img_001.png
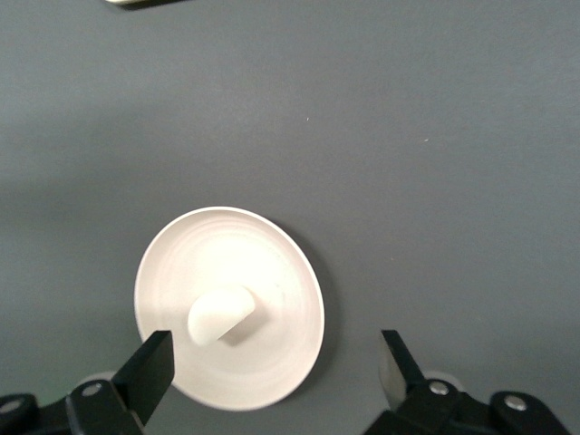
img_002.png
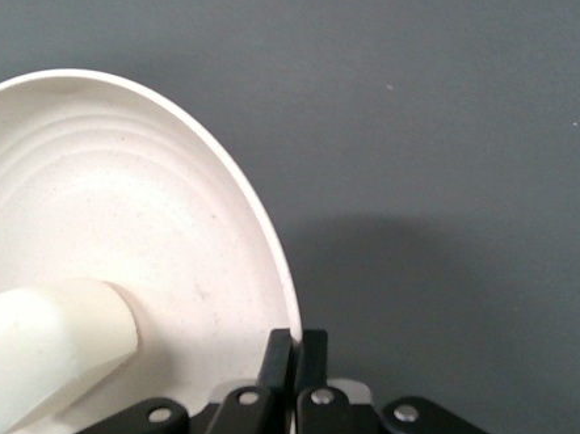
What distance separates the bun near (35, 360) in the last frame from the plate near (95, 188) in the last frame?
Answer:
approx 6.3 cm
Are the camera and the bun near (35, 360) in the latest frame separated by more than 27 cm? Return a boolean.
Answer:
False
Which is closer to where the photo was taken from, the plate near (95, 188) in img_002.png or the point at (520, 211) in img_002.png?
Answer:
The plate near (95, 188) in img_002.png is in front.
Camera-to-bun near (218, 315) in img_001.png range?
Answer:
30.8 cm, roughly.
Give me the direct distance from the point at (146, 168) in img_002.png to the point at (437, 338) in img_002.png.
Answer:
Roughly 20.2 cm in a straight line.
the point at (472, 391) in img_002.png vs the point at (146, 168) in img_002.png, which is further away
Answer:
The more distant is the point at (472, 391) in img_002.png.
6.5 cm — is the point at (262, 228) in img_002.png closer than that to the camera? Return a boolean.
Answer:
False
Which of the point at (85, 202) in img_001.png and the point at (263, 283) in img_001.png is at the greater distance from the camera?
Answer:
Farther: the point at (85, 202) in img_001.png
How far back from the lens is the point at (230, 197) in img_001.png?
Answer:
Roughly 35.4 cm.
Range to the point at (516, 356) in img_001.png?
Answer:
29.8 cm from the camera.
